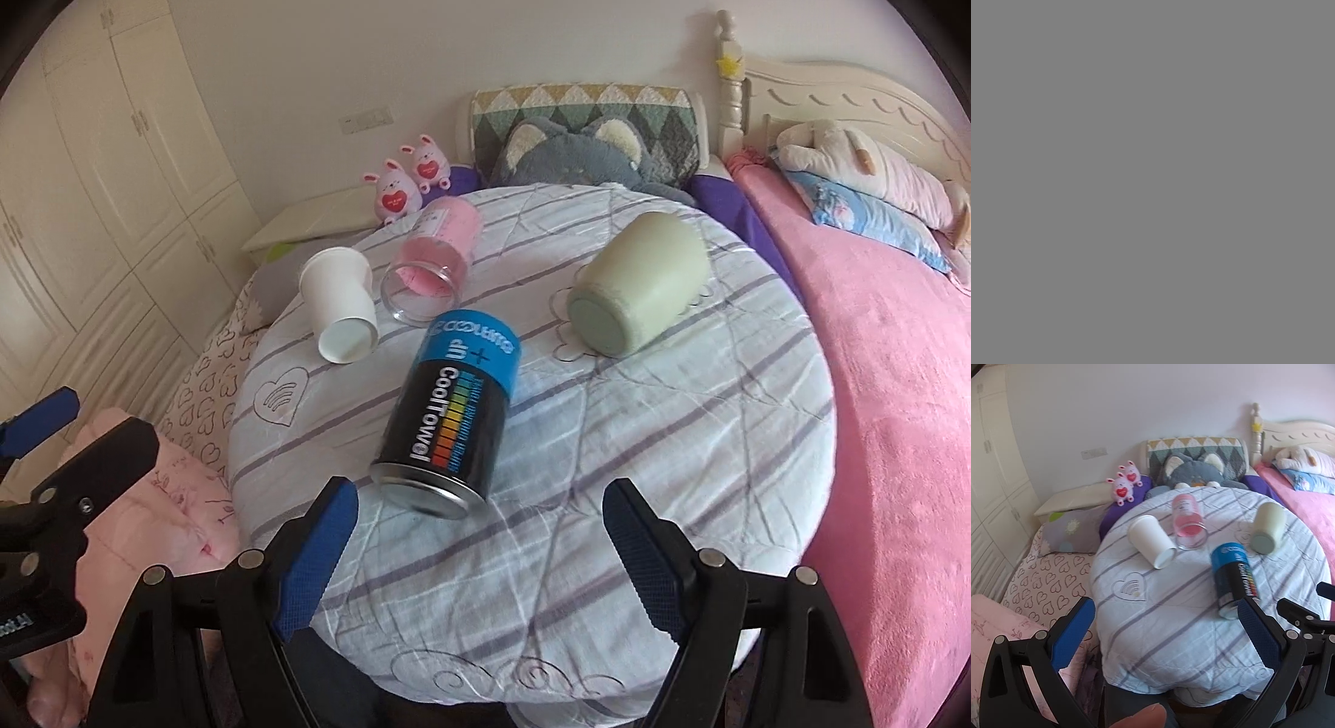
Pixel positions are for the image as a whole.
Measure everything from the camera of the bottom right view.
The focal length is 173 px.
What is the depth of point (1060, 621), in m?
0.075
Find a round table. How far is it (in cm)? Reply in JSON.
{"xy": [1168, 643], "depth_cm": 22.2}
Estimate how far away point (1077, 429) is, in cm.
106.5
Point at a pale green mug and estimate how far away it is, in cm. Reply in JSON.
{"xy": [1267, 528], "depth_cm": 28.9}
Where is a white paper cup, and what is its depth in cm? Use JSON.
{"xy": [1150, 540], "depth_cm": 31.0}
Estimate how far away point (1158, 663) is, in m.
0.208
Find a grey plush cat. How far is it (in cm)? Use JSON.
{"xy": [1194, 471], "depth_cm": 93.9}
